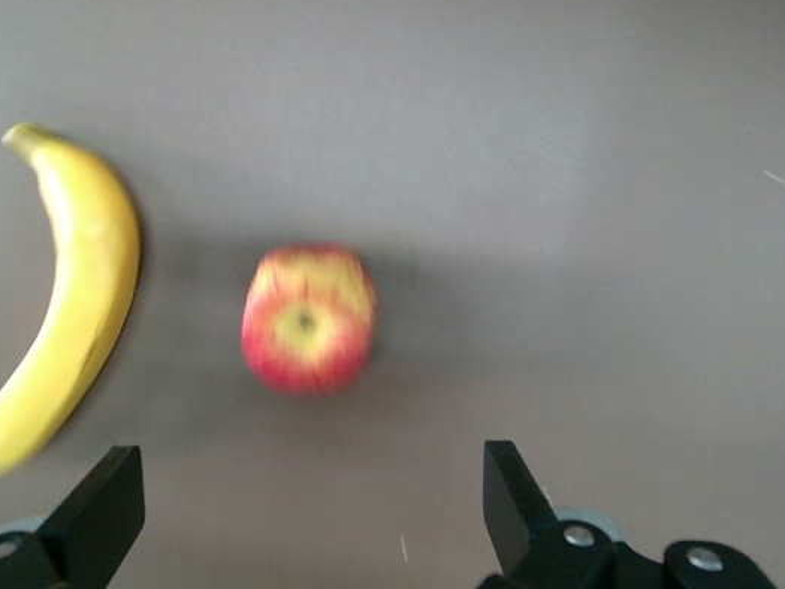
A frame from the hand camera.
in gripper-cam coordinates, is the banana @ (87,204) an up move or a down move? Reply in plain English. Up, in the image.
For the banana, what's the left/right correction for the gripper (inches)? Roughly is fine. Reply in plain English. 5 inches to the left or so.
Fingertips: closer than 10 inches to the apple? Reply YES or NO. YES.
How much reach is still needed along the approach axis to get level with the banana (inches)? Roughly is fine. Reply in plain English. 6 inches along the approach axis.
